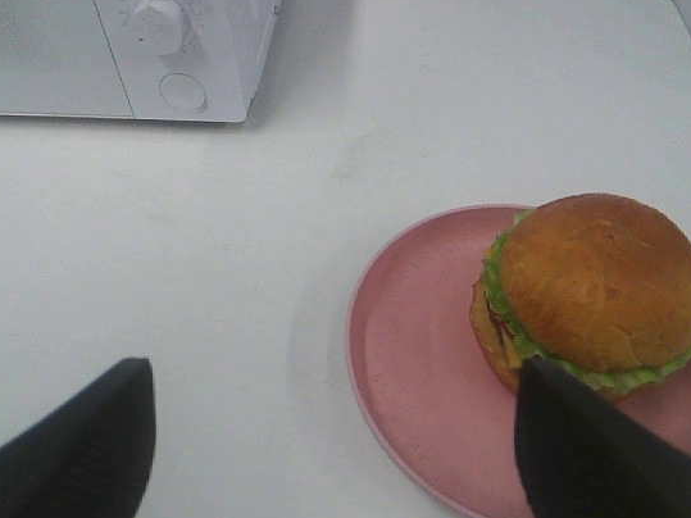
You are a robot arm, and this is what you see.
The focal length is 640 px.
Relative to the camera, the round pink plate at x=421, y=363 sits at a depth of 39 centimeters.
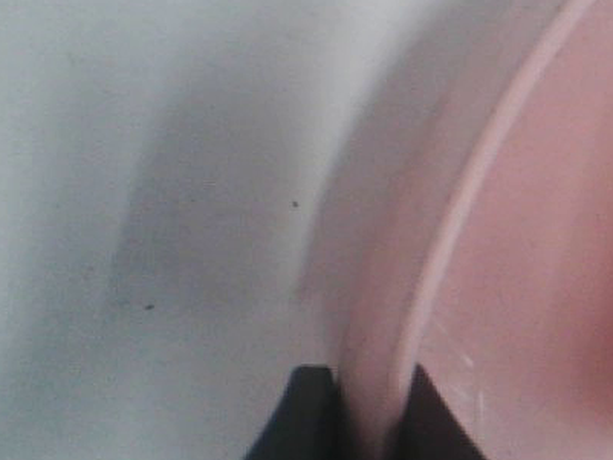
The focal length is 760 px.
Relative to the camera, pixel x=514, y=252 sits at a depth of 14 centimeters.
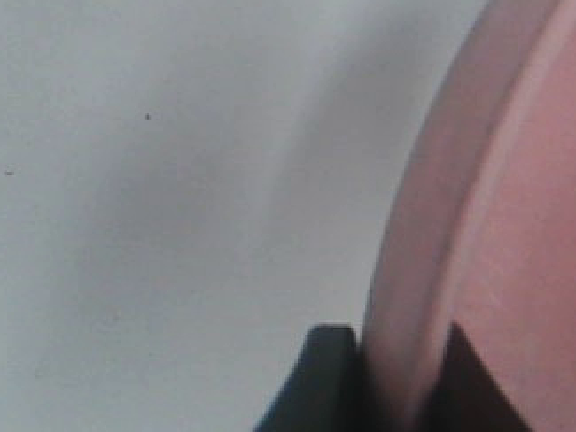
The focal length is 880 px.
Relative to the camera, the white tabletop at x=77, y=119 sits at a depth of 23 centimeters.
